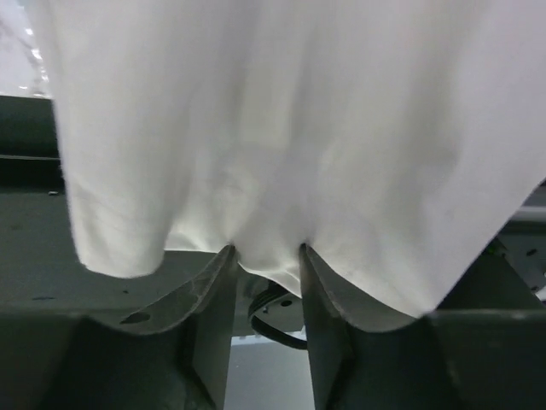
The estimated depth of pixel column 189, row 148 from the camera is 9.9 cm.
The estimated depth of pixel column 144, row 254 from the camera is 10.6 cm.
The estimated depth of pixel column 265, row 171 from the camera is 11.0 cm.
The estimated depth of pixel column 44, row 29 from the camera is 7.7 cm.
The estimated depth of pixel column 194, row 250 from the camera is 13.6 cm.
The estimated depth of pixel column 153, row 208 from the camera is 10.0 cm.
